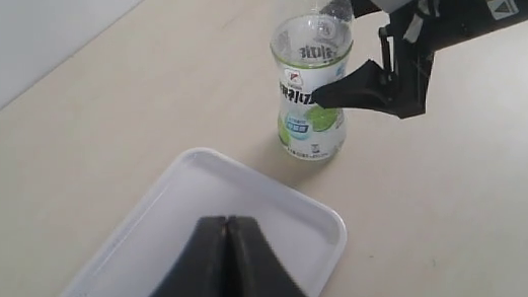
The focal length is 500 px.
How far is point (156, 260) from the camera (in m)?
0.471
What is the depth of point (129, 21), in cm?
70.0
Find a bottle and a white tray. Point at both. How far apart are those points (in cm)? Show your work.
Bottle: pixel (312, 36), depth ≈ 39.0 cm
White tray: pixel (204, 183), depth ≈ 51.7 cm
Difference in the image plane ≈ 15.9 cm
Depth difference = 51.7 - 39.0 = 12.7 cm
Total distance = √(difference in the image plane² + depth difference²) = √(15.9² + 12.7²) = 20.3 cm
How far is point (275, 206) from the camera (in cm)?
49.1
